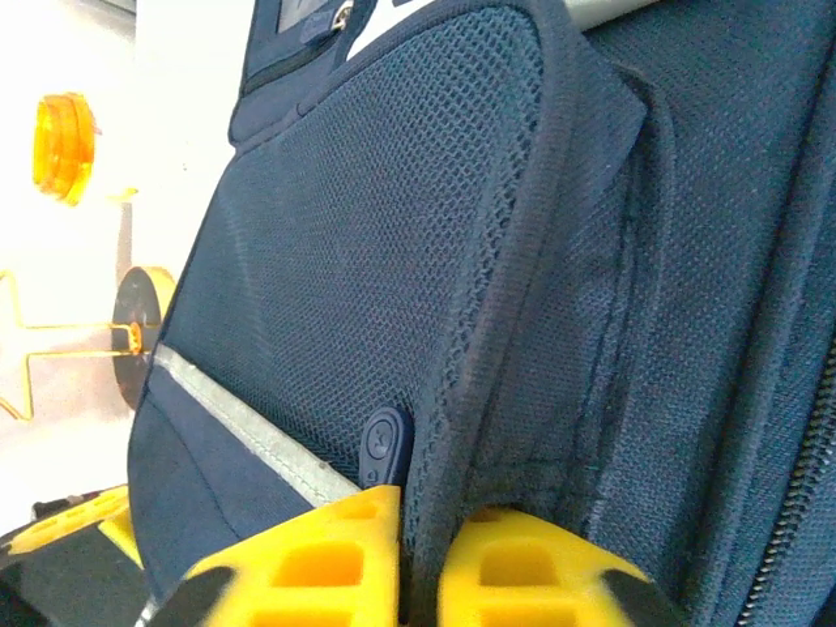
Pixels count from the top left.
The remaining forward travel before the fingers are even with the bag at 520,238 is 0.6 cm.
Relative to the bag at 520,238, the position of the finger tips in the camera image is lower.
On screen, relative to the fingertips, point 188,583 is lower.
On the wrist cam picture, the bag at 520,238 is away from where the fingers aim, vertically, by 5.0 cm up.
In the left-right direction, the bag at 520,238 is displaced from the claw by 1.5 cm to the right.
